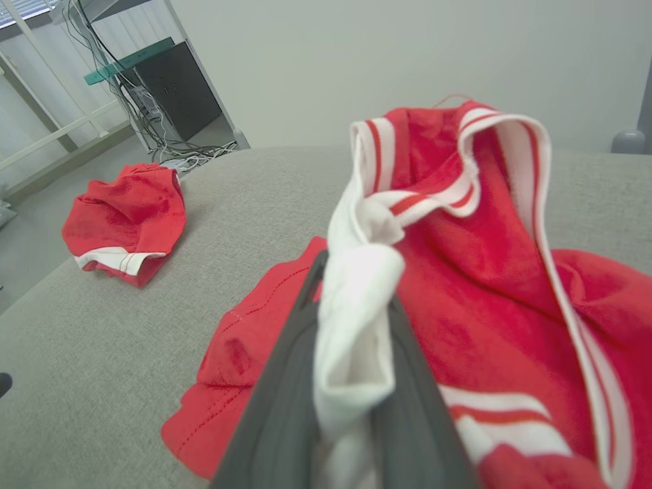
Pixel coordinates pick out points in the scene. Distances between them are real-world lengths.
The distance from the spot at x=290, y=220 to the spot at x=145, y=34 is 269.9 cm.
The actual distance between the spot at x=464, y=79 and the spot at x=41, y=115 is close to 283.2 cm.
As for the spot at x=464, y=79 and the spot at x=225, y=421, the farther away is the spot at x=464, y=79.
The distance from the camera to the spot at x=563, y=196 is 21.3 cm.
